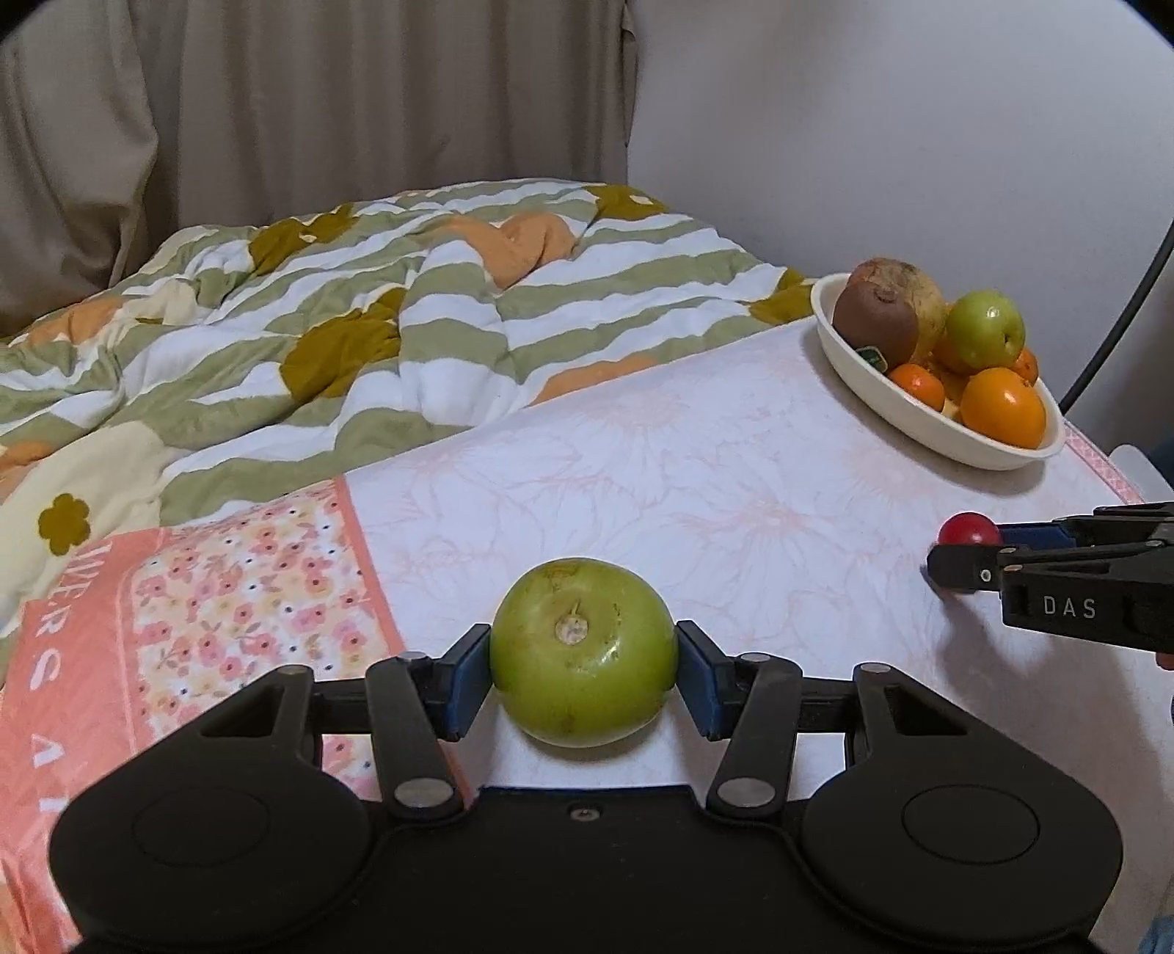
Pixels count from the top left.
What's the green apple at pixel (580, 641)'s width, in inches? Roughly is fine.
2 in.
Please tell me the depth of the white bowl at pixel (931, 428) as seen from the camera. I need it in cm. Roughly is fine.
24 cm.
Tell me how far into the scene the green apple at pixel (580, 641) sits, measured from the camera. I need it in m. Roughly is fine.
0.13 m.
